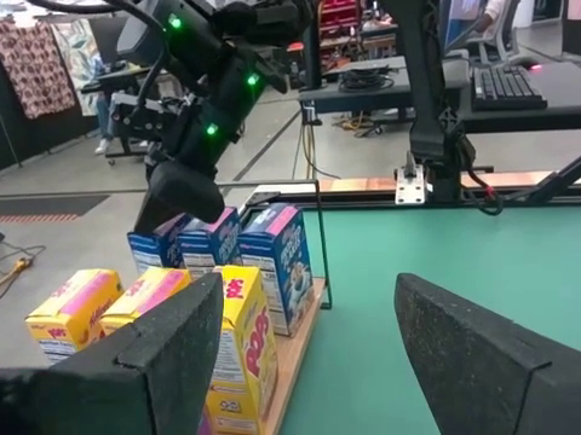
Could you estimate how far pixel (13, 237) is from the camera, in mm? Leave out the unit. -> 3059
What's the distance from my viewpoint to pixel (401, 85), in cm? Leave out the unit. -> 108.7
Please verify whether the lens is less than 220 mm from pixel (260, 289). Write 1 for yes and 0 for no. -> 0
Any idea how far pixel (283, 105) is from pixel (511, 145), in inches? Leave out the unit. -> 133.0
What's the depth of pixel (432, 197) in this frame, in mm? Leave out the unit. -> 708
